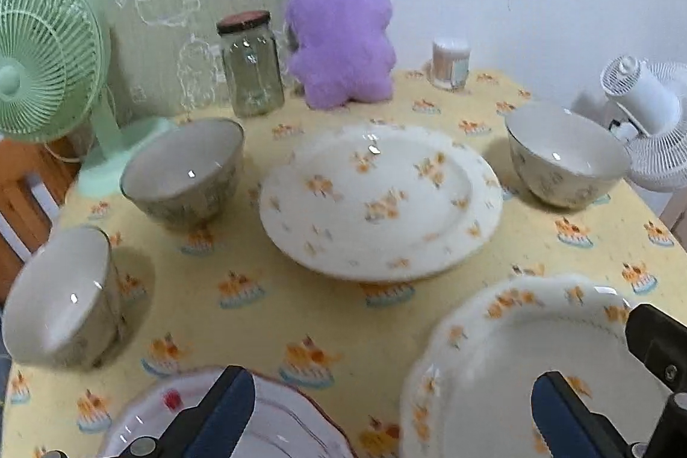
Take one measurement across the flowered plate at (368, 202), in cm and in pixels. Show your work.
Real size ≈ 19.8 cm
Edge pixels: (262, 194), (500, 212)
Size in the image = √((500 − 262)² + (212 − 194)²) = 239 px
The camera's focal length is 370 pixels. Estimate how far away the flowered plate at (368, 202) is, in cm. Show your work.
Depth = focal length × real size ÷ size in the image = 370 × 19.8 ÷ 239 = 30.7 cm
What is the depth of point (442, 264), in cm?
25.3
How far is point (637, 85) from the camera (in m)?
0.467
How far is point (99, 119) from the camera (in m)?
0.339
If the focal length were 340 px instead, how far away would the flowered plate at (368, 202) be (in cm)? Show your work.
Depth = focal length × real size ÷ size in the image = 340 × 19.8 ÷ 239 = 28.2 cm
